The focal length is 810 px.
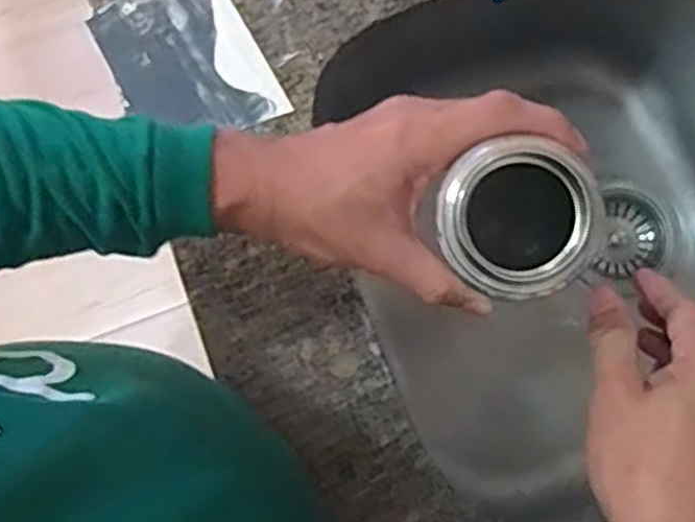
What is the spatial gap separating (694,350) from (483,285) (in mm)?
119

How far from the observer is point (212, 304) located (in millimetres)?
550

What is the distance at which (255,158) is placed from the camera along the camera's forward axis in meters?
0.397

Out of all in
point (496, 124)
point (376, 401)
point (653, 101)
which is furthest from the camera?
point (653, 101)

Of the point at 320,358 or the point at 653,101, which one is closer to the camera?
the point at 320,358

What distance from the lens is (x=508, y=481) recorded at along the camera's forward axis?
72.1cm

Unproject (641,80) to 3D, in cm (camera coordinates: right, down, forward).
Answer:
(28.0, -17.1, 75.5)

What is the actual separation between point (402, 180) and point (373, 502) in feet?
0.773

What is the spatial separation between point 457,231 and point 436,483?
0.226 metres

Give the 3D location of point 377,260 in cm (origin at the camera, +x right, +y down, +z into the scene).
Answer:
(1.5, 0.0, 39.9)

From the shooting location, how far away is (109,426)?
0.324 meters

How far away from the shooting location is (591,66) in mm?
767

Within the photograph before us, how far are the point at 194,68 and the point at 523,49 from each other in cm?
34.8

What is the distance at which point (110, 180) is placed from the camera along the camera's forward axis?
0.379m

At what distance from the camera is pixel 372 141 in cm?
38.5

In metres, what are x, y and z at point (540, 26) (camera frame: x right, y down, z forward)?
(0.184, -0.224, 0.759)

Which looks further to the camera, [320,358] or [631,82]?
[631,82]

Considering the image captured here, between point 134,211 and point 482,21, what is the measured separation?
493 millimetres

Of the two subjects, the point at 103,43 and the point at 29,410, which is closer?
the point at 29,410

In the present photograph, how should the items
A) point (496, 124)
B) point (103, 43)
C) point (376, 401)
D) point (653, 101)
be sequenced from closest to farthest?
point (496, 124)
point (376, 401)
point (103, 43)
point (653, 101)

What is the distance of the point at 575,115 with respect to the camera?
790mm

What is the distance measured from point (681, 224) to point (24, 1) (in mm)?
1351

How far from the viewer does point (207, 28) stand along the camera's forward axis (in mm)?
584
